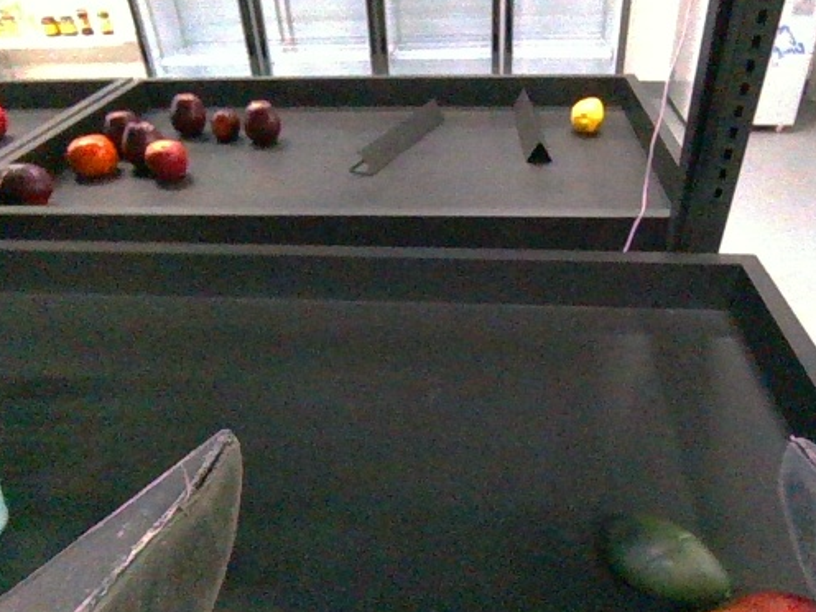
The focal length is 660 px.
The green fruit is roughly 0.05 meters across.
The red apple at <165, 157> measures 0.08 meters across.
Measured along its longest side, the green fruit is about 0.10 meters.
